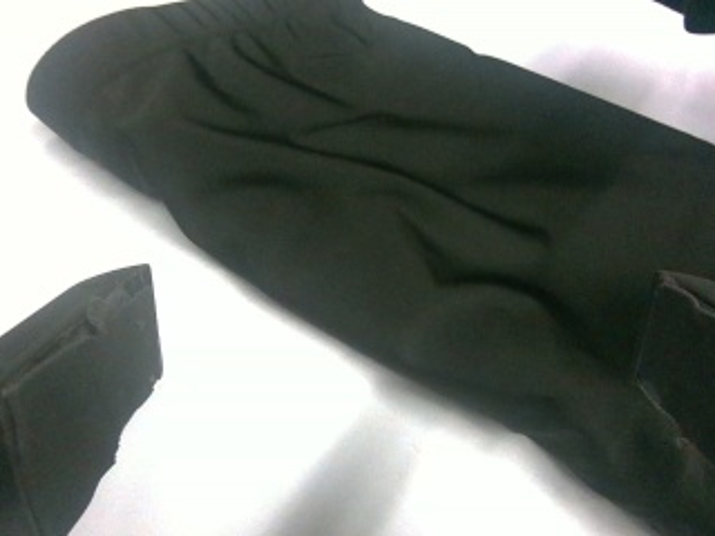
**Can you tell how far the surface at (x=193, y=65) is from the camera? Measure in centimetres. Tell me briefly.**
In camera coordinates, the surface at (x=193, y=65) has a depth of 19.2 cm.

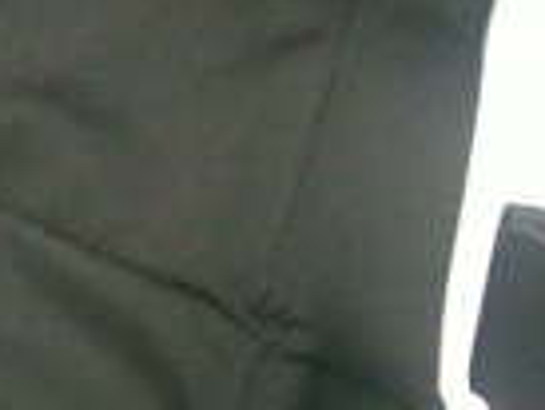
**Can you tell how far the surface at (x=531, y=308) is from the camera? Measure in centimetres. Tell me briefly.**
In camera coordinates, the surface at (x=531, y=308) has a depth of 9.2 cm.

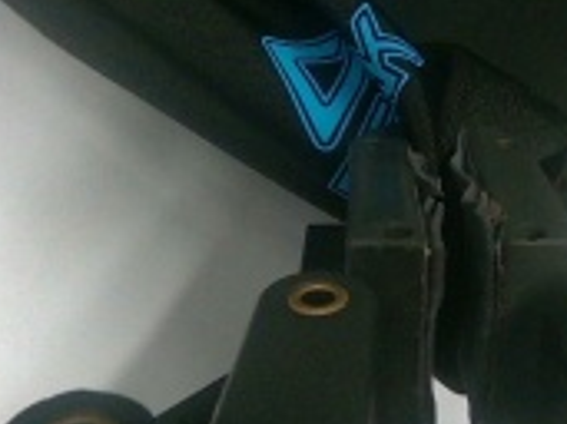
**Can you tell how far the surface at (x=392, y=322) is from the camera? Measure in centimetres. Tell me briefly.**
In camera coordinates, the surface at (x=392, y=322) has a depth of 7.9 cm.

